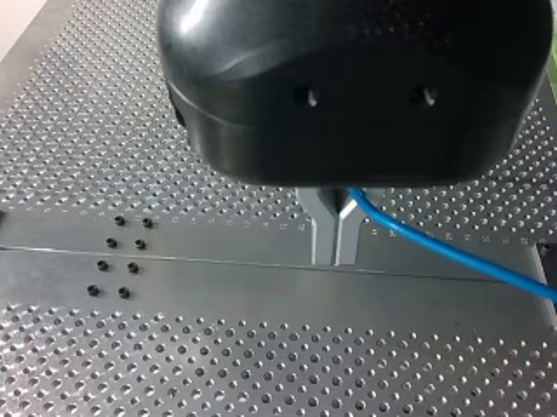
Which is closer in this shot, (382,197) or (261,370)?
(261,370)

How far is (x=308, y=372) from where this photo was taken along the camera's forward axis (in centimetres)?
46.2

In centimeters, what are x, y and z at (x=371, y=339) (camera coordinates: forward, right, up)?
(48.3, 8.6, -12.2)

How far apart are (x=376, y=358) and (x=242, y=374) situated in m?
0.121

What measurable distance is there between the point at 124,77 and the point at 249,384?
1.632 feet

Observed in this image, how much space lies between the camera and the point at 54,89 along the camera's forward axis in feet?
2.442

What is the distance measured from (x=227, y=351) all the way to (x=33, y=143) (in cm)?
38.0

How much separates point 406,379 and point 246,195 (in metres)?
0.270

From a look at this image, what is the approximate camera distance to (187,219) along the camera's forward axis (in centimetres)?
58.3

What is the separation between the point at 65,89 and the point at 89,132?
10.6cm

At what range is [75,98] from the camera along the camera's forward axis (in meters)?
0.731

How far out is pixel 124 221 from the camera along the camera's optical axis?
58.2 centimetres

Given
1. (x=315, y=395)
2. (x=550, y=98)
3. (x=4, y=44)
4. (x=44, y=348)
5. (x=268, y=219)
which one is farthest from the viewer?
(x=4, y=44)

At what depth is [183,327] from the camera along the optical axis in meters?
0.493

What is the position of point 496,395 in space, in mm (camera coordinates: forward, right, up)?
(446, 188, -161)

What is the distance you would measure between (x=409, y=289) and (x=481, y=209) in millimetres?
146

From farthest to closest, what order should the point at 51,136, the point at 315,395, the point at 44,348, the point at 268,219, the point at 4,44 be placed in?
the point at 4,44
the point at 51,136
the point at 268,219
the point at 44,348
the point at 315,395

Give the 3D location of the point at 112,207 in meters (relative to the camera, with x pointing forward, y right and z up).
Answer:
(0.596, -0.184, 0.001)

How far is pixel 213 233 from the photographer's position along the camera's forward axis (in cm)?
57.0

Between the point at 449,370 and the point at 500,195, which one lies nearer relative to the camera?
the point at 449,370

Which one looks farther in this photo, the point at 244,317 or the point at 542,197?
the point at 542,197

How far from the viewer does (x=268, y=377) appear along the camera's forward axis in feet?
1.522

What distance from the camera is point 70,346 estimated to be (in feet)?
1.579
